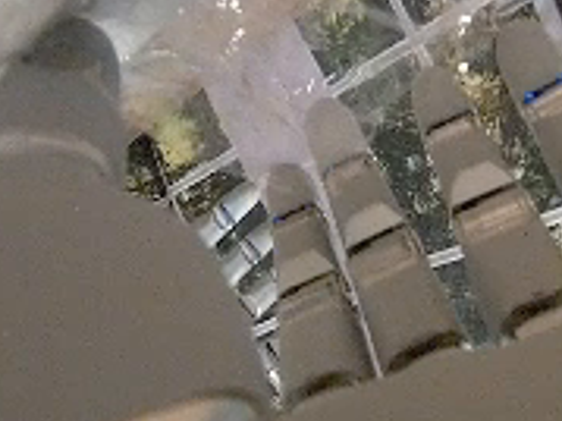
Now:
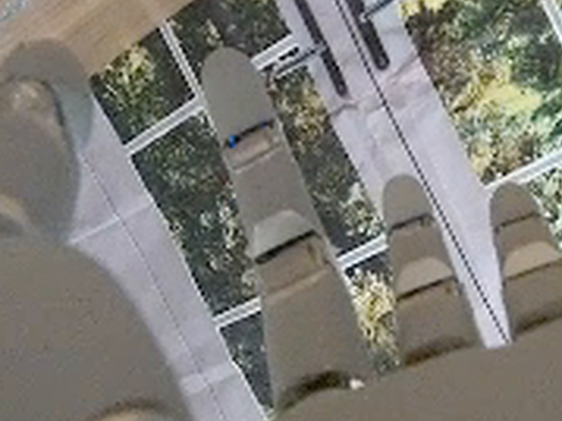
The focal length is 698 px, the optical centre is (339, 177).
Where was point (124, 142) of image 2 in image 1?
[329, 83]
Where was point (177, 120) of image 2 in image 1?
[387, 61]
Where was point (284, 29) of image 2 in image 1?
out of view
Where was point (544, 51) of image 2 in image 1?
out of view
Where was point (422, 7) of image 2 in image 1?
out of view
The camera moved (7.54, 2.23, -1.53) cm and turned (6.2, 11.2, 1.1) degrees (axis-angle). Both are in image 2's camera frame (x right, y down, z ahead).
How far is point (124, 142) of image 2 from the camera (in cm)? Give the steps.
In image 1: (329, 83)
Lens distortion: small, but non-square pixels can throw off triangulation
Estimated depth ≈ 74.3 cm
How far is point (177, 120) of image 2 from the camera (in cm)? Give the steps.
In image 1: (387, 61)
Lens distortion: small, but non-square pixels can throw off triangulation
Estimated depth ≈ 71.5 cm
